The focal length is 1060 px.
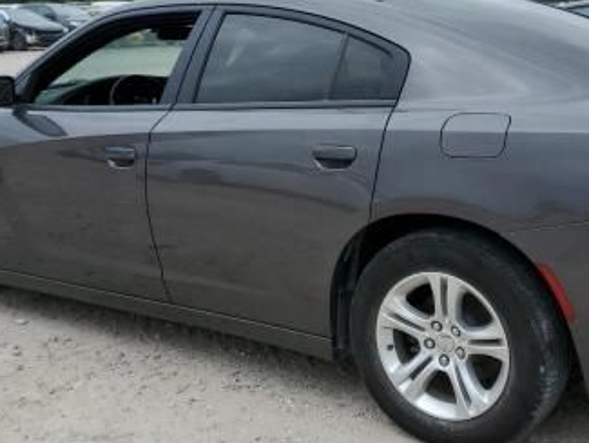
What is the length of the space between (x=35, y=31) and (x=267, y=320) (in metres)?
31.7

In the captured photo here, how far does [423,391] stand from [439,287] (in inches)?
14.8

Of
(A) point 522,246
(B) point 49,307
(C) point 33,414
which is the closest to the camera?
(A) point 522,246

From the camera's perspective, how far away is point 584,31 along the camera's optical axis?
4.00 m

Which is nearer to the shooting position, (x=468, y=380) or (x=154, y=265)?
(x=468, y=380)

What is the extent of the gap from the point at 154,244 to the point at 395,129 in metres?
1.17

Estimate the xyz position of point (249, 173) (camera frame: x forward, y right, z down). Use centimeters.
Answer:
(378, -16, -17)

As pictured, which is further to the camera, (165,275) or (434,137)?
(165,275)

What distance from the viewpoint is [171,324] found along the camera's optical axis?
4848mm

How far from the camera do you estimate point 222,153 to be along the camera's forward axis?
3.86 metres

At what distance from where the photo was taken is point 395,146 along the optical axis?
11.2ft

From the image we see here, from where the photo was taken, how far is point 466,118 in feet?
10.9

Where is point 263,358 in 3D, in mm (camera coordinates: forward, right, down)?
(4401, -127, 566)

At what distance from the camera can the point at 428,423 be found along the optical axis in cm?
346

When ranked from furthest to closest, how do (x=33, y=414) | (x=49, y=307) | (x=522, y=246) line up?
(x=49, y=307) → (x=33, y=414) → (x=522, y=246)

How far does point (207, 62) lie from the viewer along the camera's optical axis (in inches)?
161

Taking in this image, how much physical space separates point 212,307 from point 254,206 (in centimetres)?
49

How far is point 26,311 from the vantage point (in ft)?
16.8

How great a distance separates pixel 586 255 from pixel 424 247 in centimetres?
53

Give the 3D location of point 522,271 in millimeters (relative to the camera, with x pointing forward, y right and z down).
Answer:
(3208, 696, 152)

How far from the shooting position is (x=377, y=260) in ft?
11.5

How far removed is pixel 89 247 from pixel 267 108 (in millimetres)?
1048

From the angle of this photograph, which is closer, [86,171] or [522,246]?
[522,246]
